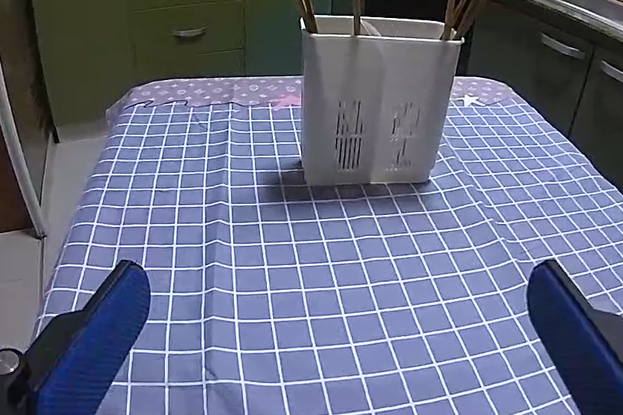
Toward the white utensil holder at (376, 96): does the blue checked cloth at (339, 366) go closer to the camera or farther from the camera?
a) farther
b) closer
a
can you tell me if the white utensil holder at (376, 96) is down or up from the blue checked cloth at (339, 366) in the picture?
a) down
b) up
b
Would the white utensil holder at (376, 96) be too wide for fingers opened to 90 mm?
a) Yes
b) No
a
